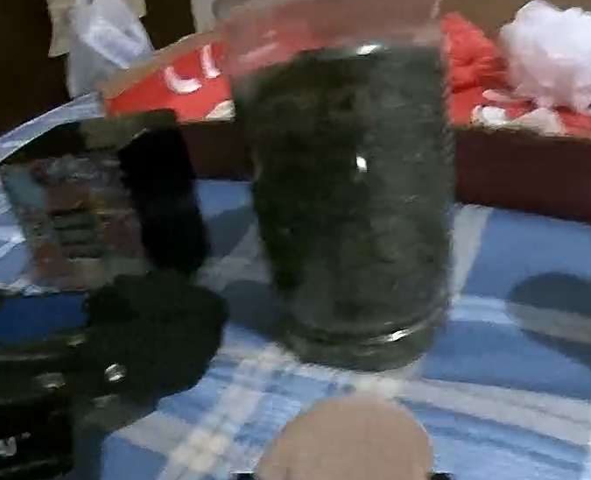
(1) I'm wondering how far the point at (299,53) is from the point at (350,84). Report lengths in centimeters. Just the number.
Solution: 1.3
(2) Compute the norm of the vector from the point at (350,287) to the point at (29,242). Report lengths in centimeters. Just the number.
Solution: 14.6
(3) What's the range from the camera to the point at (476,236)? Report lengths in centimeters. Just the number.
Solution: 20.8
(4) Quick one: the point at (29,242) nearer the lens than the point at (350,118)?
Solution: No
(5) how far between the point at (350,118) and the point at (476,236)
Report lengths in centimeters. Just the number.
Solution: 10.8
(6) Camera distance of the point at (299,53)? Report lengths in centimeters. Just the number.
Solution: 11.6
(7) Say which is nearer to the lens: the point at (350,84) or the point at (590,287).
Solution: point at (350,84)
